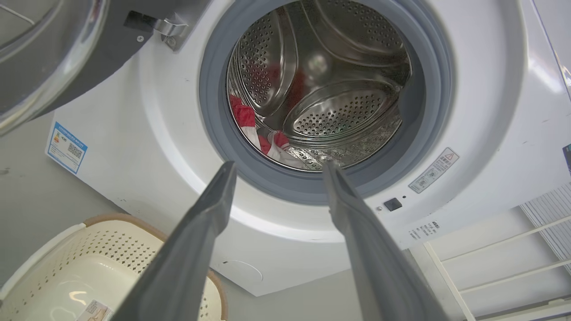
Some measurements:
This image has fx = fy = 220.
(1) Which has the larger distance to the camera, point column 316, row 295 or point column 48, row 136?
Solution: Point column 316, row 295
(2) How much further from the lens than point column 357, row 261 is point column 251, row 259?
Solution: Approximately 0.426 meters
(3) What's the camera's distance to point column 155, row 107?
Solution: Approximately 0.341 meters
(4) what depth is point column 174, row 109 at
Solution: Approximately 0.343 meters
(5) Give me the range from the camera to point column 378, row 247.
Solution: Approximately 0.065 meters
(6) Point column 155, row 107 is how far from point column 251, row 259?
Solution: Approximately 0.369 meters
